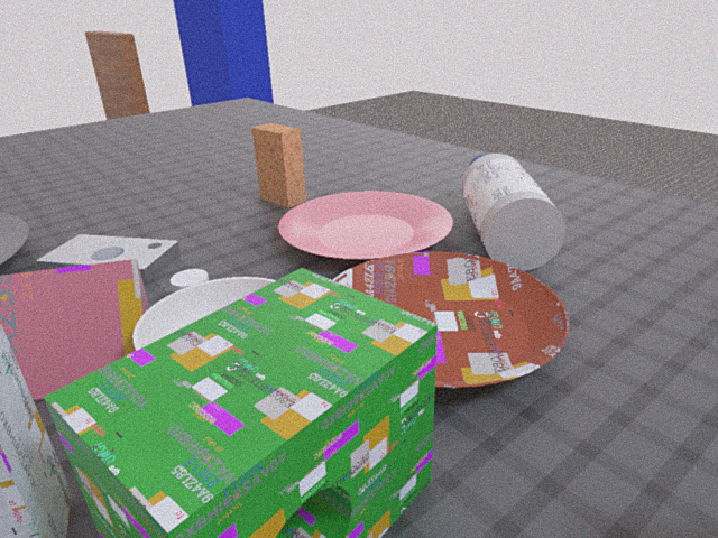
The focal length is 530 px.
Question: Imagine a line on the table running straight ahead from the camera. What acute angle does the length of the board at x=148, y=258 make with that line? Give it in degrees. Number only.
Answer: 77

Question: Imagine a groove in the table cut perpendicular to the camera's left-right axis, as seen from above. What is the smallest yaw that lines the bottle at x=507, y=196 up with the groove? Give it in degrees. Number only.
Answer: 3

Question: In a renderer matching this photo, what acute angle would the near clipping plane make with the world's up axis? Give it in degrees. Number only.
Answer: 28

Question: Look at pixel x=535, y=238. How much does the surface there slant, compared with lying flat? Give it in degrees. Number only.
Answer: 90

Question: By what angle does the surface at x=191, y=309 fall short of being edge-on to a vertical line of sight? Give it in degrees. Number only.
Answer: 15

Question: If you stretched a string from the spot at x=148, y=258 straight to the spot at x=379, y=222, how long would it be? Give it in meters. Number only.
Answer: 0.204

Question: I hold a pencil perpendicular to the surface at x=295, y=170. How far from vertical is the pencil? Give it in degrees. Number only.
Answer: 90

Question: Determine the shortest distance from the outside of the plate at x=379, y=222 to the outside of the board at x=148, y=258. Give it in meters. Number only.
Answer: 0.086

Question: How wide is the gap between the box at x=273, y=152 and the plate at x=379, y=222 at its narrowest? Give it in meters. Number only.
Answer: 0.033

